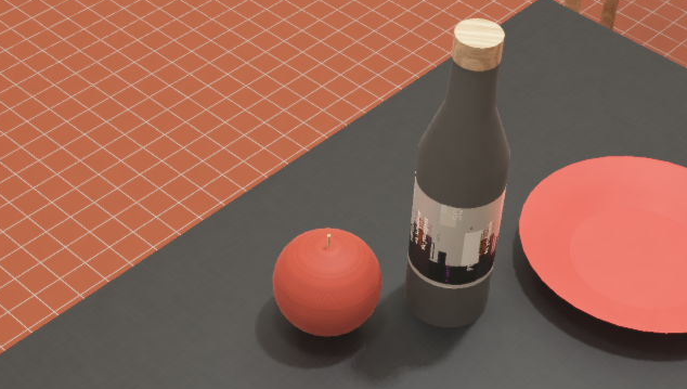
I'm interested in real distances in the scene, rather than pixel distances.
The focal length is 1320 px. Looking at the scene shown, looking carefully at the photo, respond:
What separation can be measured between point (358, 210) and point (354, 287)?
0.15 meters

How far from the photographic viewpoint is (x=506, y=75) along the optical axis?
3.754 ft

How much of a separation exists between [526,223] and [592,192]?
0.08m

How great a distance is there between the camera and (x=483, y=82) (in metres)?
0.80

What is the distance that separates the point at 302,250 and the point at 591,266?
0.23m

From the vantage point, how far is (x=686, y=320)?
3.016 ft

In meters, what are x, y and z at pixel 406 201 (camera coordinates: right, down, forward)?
(0.049, 0.005, 1.022)

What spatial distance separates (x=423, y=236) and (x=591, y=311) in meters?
0.13

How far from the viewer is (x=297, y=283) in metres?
0.88

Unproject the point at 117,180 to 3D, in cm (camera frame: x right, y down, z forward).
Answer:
(-39.2, -2.4, 228.9)

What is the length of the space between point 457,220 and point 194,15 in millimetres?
1878

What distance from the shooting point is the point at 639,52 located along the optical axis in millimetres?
1175

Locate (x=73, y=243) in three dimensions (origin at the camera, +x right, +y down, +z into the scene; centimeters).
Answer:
(-44.6, 8.0, 217.2)

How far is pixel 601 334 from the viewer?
0.93 meters

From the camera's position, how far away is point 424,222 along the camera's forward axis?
2.865 feet

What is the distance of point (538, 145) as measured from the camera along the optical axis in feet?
3.53

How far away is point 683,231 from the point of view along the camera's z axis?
1.00 meters
